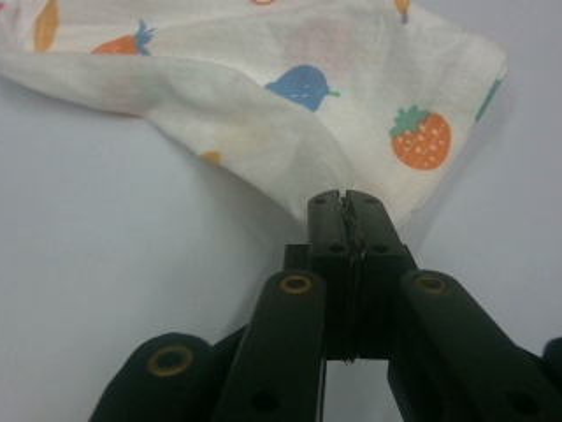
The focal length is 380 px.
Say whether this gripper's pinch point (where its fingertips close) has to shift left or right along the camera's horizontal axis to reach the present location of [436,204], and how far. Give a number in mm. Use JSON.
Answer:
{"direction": "right", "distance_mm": 44}

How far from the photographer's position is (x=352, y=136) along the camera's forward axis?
159 mm

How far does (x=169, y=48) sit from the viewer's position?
187mm

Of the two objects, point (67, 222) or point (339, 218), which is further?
point (67, 222)

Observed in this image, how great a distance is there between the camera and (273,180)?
146 mm

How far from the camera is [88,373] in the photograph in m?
0.13

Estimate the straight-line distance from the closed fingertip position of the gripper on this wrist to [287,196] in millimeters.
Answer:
34

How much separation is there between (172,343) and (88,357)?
93 millimetres

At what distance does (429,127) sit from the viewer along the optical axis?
15.0 cm

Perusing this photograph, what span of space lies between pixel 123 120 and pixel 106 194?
0.04 meters

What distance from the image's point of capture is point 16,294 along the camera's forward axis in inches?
5.87

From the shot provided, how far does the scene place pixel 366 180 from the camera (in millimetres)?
144

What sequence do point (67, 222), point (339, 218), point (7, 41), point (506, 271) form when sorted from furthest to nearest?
point (7, 41), point (67, 222), point (506, 271), point (339, 218)

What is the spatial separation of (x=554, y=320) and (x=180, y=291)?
13.2 cm

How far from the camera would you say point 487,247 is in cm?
13.8

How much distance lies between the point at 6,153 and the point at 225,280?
0.397 ft

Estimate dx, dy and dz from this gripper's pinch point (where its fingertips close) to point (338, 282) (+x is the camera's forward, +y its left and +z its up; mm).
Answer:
(-33, 5, -7)

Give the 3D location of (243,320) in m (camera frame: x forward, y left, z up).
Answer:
(0.135, 0.013, -0.038)

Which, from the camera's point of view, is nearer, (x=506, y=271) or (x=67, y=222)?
(x=506, y=271)

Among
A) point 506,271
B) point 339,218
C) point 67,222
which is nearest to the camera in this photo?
point 339,218

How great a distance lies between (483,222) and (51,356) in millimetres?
165

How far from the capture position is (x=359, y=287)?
8.0 cm

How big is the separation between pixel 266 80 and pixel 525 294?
137mm

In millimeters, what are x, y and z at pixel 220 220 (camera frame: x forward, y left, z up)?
(151, 23, -4)

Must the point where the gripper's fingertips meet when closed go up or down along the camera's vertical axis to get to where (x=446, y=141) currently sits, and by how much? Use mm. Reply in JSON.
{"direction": "up", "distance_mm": 35}

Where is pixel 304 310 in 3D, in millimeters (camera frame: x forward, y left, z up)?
(65, -4, -17)
